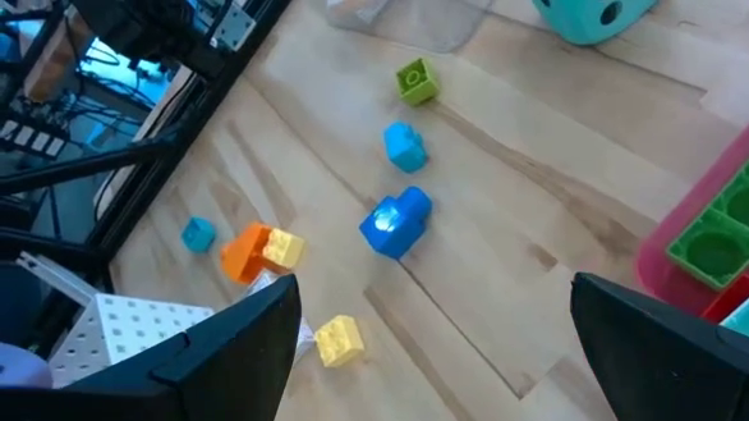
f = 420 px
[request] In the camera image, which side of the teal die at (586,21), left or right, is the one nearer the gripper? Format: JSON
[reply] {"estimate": "left"}
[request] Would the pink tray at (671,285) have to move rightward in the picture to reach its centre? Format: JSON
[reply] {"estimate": "no"}
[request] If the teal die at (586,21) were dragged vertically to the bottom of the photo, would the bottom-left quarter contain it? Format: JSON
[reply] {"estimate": "no"}
